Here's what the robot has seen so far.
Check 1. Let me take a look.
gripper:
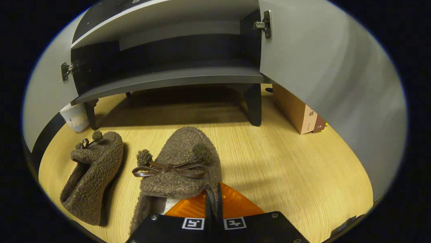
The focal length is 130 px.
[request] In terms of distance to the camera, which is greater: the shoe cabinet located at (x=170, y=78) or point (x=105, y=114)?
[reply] Point (x=105, y=114)
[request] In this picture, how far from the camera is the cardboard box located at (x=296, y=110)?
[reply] 26.1 cm
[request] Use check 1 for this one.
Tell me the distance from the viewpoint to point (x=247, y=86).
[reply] 25.2 cm
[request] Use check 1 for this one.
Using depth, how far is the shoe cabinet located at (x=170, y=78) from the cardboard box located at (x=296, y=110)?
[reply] 27.9 cm
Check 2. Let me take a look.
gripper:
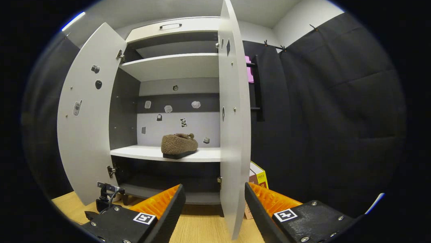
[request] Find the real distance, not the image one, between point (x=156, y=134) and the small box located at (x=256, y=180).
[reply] 61.0 cm
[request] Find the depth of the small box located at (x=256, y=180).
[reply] 45.1 cm
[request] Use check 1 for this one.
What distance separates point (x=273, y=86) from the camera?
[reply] 38.0 cm
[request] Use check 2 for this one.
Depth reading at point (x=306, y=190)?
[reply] 61.9 cm
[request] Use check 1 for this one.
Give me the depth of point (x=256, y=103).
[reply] 27.1 cm
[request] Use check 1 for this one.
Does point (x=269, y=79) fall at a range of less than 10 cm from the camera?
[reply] No
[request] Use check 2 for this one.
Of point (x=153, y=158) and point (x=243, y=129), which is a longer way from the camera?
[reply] Point (x=153, y=158)
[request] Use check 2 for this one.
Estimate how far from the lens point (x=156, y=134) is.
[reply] 71.8 cm
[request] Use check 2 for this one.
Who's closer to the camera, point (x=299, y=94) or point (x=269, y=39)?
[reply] Point (x=299, y=94)
